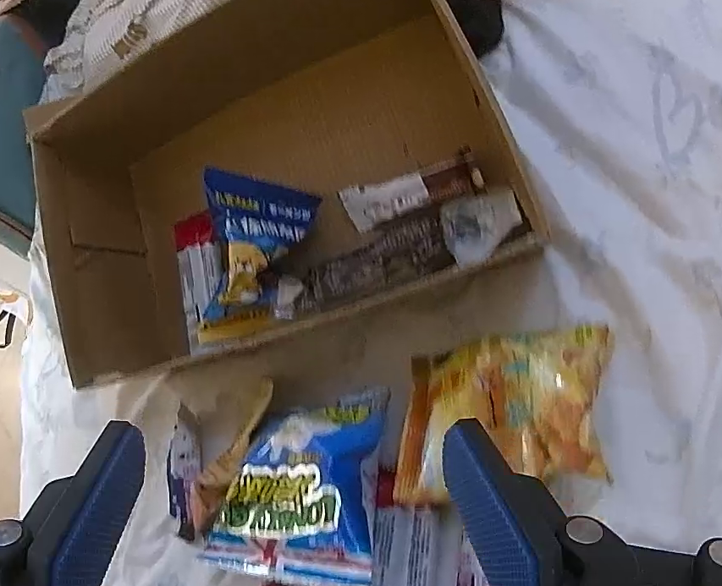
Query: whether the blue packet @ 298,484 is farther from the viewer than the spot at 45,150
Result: no
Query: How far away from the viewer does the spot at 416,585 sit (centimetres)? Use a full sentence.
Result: In this image, the depth of the spot at 416,585 is roughly 21.8 cm.
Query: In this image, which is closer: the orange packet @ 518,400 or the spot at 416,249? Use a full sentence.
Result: Depth-wise, of the orange packet @ 518,400 and the spot at 416,249, the nearer is the orange packet @ 518,400.
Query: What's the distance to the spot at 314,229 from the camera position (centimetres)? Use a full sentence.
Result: From the lens, the spot at 314,229 is about 33.9 cm away.
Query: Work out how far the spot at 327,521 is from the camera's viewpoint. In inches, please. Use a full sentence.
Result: The depth of the spot at 327,521 is 8.3 in.
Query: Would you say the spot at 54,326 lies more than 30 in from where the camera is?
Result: no
